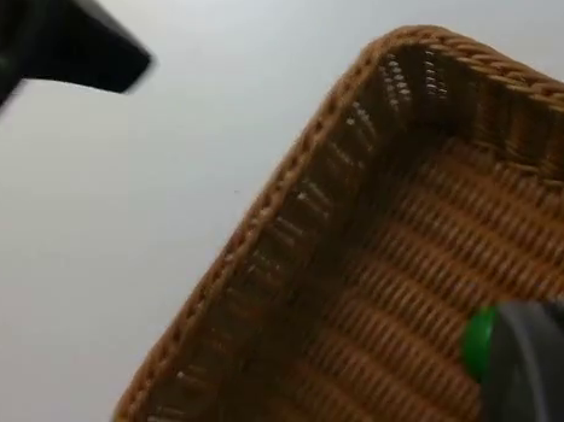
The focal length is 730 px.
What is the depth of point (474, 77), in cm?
40.1
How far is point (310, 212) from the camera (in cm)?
43.9
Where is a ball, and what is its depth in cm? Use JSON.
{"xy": [477, 340], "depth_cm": 38.6}
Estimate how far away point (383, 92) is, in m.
0.432
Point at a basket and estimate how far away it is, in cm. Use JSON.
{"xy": [275, 242], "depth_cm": 42.7}
